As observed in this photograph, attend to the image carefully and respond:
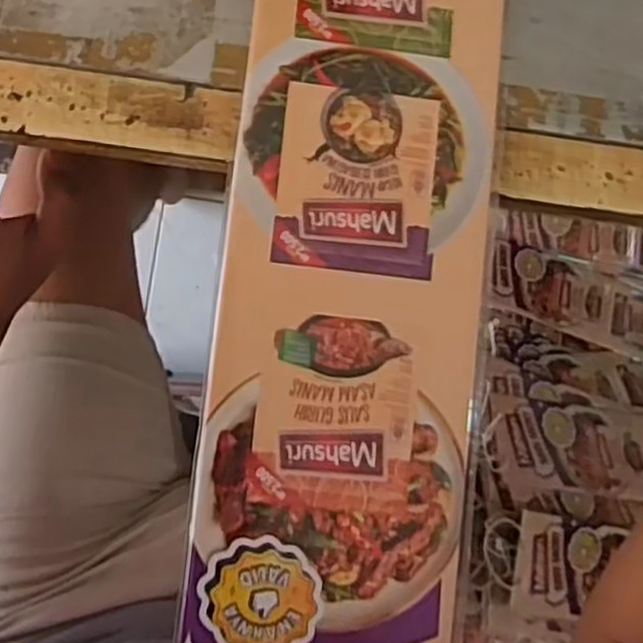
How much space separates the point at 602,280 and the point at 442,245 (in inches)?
42.87

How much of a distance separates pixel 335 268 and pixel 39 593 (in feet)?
1.100

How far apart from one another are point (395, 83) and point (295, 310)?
0.397 ft

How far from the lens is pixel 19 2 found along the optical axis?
327mm

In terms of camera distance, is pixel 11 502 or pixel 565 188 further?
pixel 11 502

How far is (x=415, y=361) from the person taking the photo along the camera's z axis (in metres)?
0.371

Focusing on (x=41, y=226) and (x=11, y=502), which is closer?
(x=41, y=226)

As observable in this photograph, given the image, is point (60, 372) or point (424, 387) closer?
point (424, 387)

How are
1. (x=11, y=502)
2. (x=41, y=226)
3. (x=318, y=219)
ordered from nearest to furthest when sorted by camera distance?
(x=318, y=219)
(x=41, y=226)
(x=11, y=502)

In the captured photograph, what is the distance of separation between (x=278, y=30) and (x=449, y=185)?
0.113 meters

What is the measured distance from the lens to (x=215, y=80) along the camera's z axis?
348 millimetres

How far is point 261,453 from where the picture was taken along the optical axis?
361 millimetres

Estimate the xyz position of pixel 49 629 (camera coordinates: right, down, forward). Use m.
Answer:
(-0.184, 0.203, 0.520)

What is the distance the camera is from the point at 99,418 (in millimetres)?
553

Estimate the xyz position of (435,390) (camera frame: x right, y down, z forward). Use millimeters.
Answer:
(52, 30, 373)

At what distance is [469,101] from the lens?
1.199 feet

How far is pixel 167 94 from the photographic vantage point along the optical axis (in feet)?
1.137

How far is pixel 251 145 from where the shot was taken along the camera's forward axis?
34.8 cm

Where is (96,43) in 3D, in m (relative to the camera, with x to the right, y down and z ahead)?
(-0.108, -0.133, 0.334)

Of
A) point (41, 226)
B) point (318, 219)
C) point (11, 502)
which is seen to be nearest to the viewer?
point (318, 219)

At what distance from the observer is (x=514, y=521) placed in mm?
1100

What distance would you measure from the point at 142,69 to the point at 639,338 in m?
1.198

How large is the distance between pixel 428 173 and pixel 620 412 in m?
1.000
